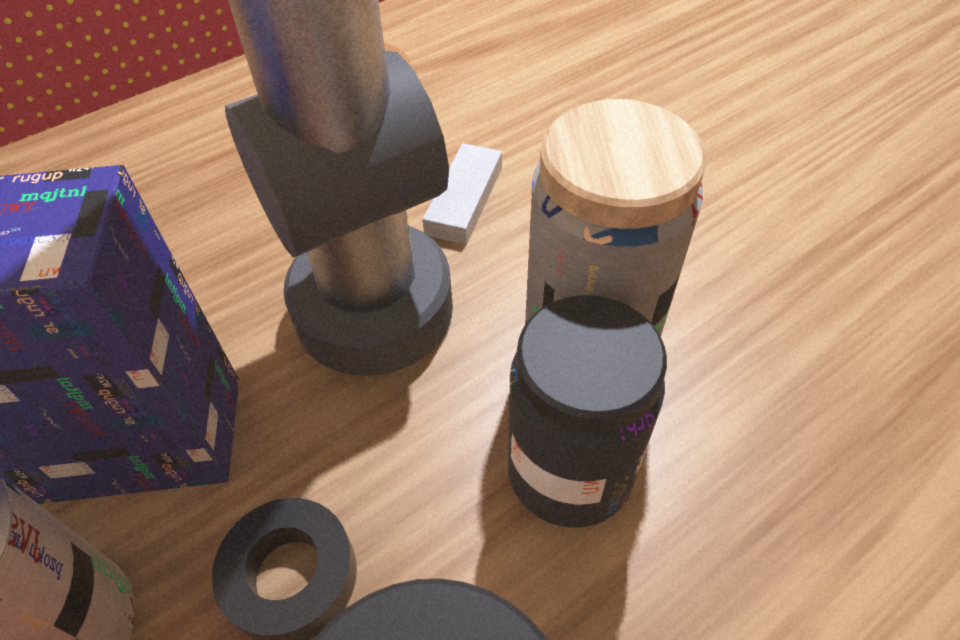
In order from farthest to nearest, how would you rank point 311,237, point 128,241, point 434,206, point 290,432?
point 434,206, point 290,432, point 311,237, point 128,241

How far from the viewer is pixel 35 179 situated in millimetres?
267

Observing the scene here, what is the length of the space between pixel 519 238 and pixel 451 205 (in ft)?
0.158

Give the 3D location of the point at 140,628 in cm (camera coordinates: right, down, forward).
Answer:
(-15.1, 13.7, 31.5)

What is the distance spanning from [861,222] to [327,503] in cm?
37.1

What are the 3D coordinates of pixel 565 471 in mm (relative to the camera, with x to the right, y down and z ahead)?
(35, 61, 288)

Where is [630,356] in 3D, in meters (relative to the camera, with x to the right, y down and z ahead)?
(0.057, 0.014, 0.269)

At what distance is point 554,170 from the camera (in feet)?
0.891

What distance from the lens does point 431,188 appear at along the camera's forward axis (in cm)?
32.5

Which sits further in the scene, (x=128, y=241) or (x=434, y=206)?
(x=434, y=206)

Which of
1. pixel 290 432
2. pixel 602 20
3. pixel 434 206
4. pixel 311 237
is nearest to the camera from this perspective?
pixel 311 237

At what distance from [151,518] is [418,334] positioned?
6.24 inches

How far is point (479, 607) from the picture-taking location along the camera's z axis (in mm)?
191

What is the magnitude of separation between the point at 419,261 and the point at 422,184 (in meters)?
0.085

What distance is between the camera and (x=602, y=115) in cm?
29.0

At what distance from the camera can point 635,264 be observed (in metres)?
0.282

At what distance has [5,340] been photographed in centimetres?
25.1

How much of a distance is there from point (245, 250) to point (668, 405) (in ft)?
0.906

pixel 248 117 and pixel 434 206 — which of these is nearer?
pixel 248 117

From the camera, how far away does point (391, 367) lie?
387 mm

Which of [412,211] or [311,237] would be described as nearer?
[311,237]

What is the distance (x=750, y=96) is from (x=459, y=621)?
0.480 m

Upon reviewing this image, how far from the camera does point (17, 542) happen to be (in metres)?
0.237
